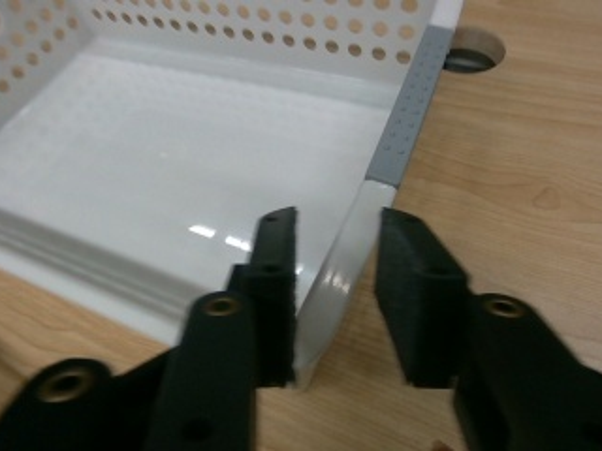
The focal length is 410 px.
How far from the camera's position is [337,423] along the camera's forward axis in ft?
0.536

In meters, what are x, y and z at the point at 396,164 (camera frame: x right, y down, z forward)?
(0.027, -0.018, 0.118)

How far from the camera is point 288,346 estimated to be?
0.264ft

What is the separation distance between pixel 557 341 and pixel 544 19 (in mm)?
292

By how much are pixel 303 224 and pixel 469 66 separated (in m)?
0.161

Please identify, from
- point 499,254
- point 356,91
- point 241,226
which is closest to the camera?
point 499,254

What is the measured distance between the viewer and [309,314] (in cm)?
9.8

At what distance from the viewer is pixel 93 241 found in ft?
0.738

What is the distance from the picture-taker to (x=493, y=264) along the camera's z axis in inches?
7.48

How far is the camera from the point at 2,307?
21.0 centimetres

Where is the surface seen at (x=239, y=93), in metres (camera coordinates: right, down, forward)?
(-0.040, -0.088, 0.270)

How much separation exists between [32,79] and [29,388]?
311mm

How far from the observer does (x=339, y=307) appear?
0.325ft

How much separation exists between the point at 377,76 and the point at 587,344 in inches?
7.07

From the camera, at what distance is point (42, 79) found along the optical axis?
0.973 feet

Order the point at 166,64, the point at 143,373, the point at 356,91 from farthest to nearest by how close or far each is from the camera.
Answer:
the point at 166,64 → the point at 356,91 → the point at 143,373

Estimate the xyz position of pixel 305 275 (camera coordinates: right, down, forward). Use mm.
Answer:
(2, 24, 196)

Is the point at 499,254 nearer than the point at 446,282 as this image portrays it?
No

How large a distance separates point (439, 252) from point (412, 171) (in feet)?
0.490

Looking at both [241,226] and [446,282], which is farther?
[241,226]

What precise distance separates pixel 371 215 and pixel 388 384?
0.090 meters

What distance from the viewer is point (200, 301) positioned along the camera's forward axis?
0.072 metres

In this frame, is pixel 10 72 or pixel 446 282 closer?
pixel 446 282
